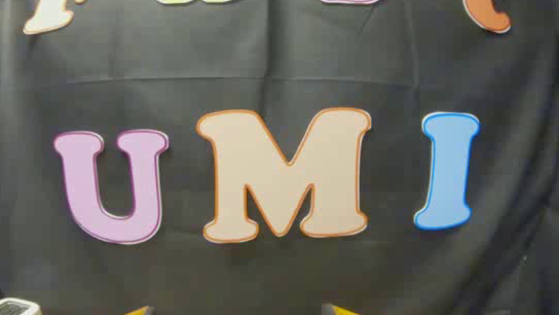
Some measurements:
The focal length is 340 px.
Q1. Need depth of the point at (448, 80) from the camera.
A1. 79.2 cm

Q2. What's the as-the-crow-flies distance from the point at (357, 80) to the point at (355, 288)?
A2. 58.1 cm

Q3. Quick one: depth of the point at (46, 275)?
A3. 73.0 cm

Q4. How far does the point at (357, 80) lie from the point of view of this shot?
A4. 77.3 cm

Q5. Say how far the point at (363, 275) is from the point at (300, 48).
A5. 64.7 cm

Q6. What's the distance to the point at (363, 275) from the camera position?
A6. 77.2 cm

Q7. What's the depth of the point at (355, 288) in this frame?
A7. 77.1 cm

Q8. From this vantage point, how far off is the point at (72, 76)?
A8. 74.5 cm

